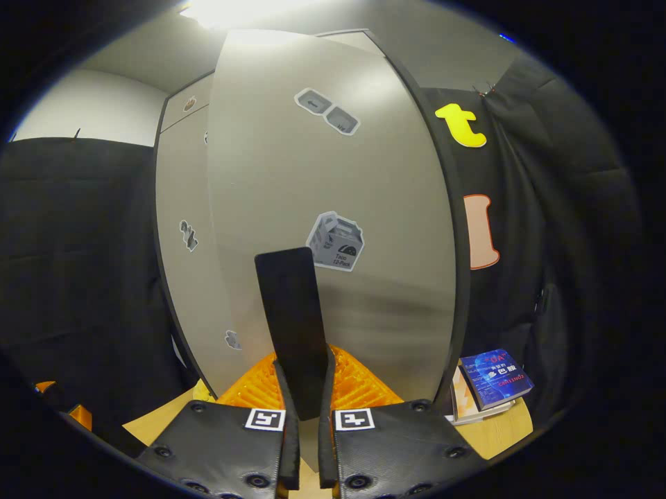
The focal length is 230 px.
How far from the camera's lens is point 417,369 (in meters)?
0.15

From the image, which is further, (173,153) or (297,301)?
(173,153)

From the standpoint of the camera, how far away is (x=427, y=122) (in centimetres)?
13.7

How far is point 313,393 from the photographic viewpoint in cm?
11.7

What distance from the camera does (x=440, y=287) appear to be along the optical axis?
0.15 m

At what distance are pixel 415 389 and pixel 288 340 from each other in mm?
134

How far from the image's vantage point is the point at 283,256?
0.12 metres

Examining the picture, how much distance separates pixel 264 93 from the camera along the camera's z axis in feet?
0.44

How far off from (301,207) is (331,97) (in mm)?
109

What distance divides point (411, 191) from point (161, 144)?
9.95 inches

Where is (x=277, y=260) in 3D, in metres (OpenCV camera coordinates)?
(-0.030, 0.007, 0.119)

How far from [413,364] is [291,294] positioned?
0.404ft

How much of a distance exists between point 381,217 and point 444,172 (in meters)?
0.07

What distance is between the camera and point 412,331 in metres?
0.15

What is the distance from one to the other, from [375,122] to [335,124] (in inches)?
1.23

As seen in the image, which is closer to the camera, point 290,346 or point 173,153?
point 290,346

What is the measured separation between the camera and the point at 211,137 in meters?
0.13

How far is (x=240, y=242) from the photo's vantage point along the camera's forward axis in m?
0.14

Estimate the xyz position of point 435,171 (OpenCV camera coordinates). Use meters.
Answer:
(0.076, -0.064, 0.142)

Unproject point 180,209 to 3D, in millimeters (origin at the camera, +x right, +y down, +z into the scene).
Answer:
(-135, -42, 162)
